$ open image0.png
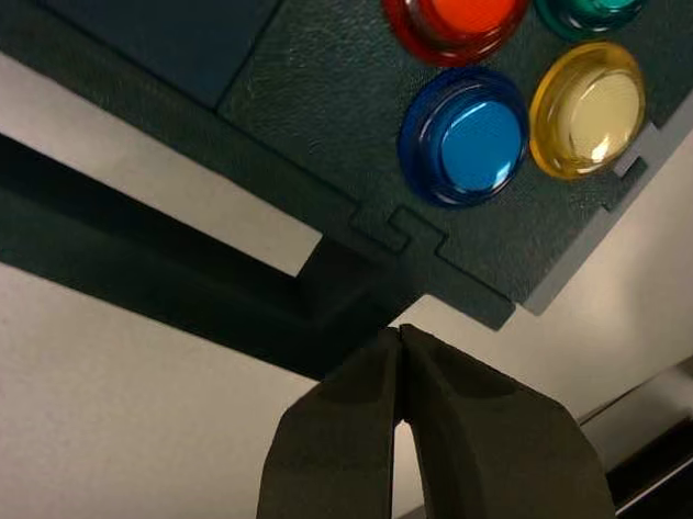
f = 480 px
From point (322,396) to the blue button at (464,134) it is 6.5 cm.
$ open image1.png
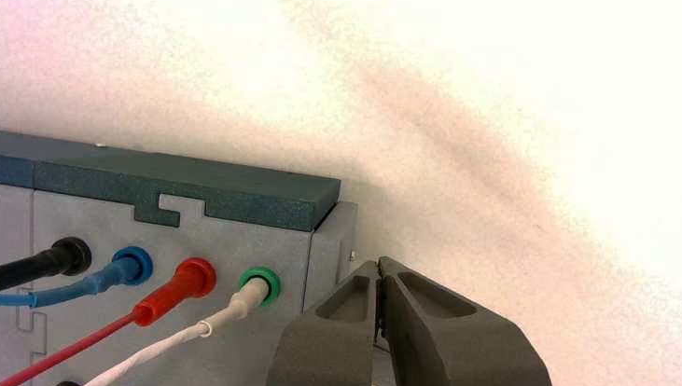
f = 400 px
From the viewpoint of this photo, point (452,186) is 21.3 cm away.
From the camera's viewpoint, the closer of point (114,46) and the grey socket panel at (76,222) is the grey socket panel at (76,222).
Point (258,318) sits 14.3 cm from the camera.
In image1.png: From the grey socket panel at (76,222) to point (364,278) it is 11.0 cm.
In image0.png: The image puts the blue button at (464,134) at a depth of 10.6 cm.
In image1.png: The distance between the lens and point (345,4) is 20.9 cm.
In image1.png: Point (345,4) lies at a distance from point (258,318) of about 16.2 cm.
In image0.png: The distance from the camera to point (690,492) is 34.5 cm.
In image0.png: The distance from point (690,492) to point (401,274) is 37.3 cm.
